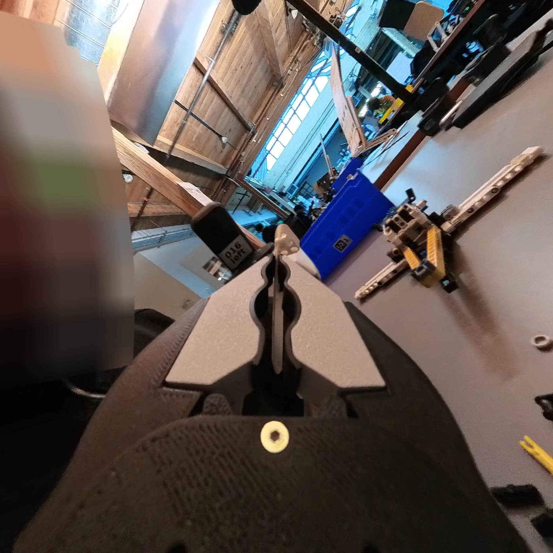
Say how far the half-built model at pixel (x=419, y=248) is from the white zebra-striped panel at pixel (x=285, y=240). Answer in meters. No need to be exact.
0.18
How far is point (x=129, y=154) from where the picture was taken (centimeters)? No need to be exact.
198
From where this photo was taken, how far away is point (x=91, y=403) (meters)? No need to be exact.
0.24
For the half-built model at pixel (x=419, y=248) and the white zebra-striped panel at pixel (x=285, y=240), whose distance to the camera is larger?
half-built model
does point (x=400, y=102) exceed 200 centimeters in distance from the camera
yes
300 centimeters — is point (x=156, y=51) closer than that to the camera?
yes
